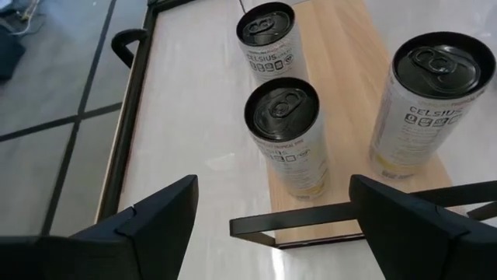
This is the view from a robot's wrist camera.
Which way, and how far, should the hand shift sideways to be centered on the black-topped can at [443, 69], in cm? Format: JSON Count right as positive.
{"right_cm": 11.3}

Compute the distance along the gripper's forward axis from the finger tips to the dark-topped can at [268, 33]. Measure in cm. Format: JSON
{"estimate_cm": 13.9}

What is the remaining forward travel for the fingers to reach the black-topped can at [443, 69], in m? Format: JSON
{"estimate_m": 0.070}

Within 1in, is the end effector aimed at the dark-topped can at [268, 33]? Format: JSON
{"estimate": false}

